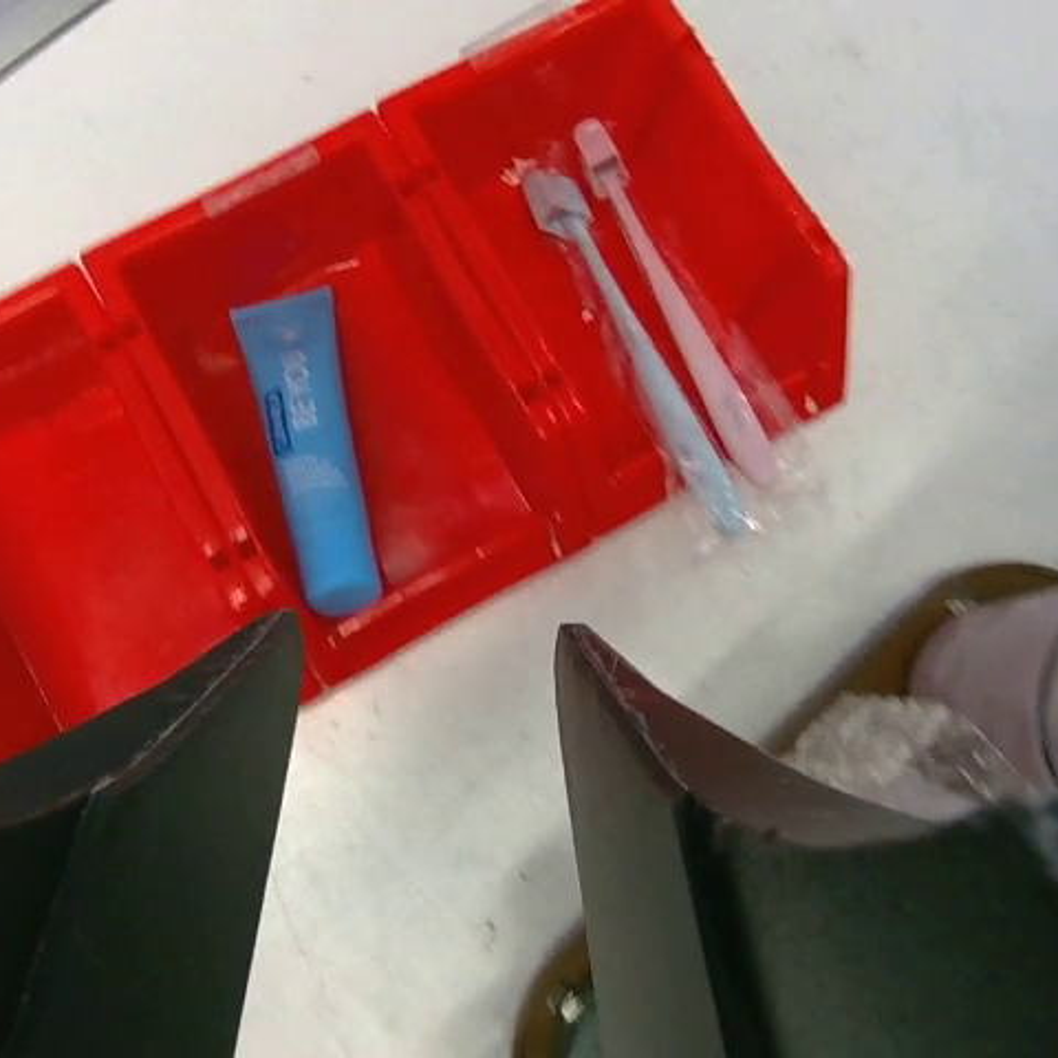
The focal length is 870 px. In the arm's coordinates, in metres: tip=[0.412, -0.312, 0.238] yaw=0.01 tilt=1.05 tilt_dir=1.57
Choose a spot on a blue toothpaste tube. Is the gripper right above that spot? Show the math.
Blue toothpaste tube: at (289, 331)
Spot straight below the gripper: (437, 666)
Offset right in the picture ≈ -0.063 m
Offset up in the picture ≈ 0.136 m
Picture right, in the arm's axes = (cos(yaw), sin(yaw)) = (cos(0.01), sin(0.01)) = (1.000, 0.010)
Picture up, in the arm's axes = (-sin(yaw), cos(yaw)) = (-0.010, 1.000)
Move = offset right × picture right + offset up × picture up = -0.063 × (1.000, 0.010) + 0.136 × (-0.010, 1.000) = (-0.064, 0.135) m
New position = tip + move = (0.412, -0.312) + (-0.064, 0.135) = (0.348, -0.177) m
Distance to move = √((-0.064)² + 0.135²) = 0.149 m
Lined up (within 0.02 m)? 0.149 ≥ 0.02, so no
